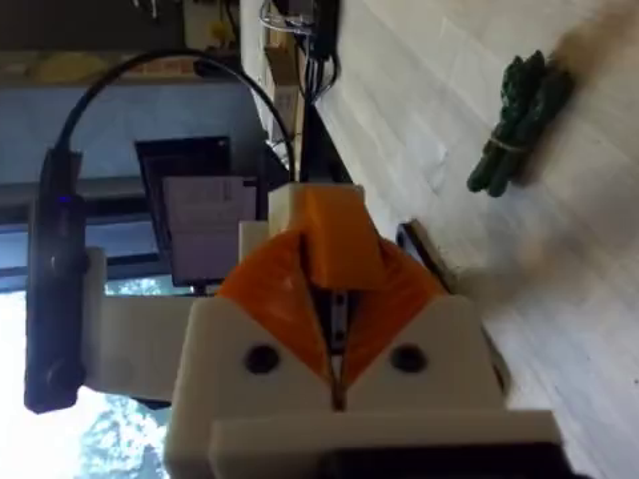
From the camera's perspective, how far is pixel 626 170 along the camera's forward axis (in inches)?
9.57

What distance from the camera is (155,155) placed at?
1.70 metres

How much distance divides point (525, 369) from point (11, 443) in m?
3.17

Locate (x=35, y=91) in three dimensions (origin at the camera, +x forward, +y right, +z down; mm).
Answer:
(2661, -1547, -810)

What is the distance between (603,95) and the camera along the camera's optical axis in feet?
0.83

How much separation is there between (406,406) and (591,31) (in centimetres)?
24.5

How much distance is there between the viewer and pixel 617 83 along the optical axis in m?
0.24

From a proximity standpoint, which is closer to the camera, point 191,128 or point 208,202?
point 208,202

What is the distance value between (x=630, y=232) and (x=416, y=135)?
0.846ft

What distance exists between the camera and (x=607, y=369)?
0.872ft

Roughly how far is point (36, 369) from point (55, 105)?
9.572 feet

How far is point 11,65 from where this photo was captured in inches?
107.89

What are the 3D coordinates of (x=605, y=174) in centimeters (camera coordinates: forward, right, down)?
(25.6, 15.2, -3.4)

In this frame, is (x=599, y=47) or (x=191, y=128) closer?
(x=599, y=47)

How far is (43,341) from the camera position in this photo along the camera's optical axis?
0.27m

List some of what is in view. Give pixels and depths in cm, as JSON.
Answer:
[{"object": "orange wedge", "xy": [330, 237], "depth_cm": 16.2}]

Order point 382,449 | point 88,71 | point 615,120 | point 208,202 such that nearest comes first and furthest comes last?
point 382,449 < point 615,120 < point 208,202 < point 88,71

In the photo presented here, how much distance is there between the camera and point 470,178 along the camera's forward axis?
0.34 metres
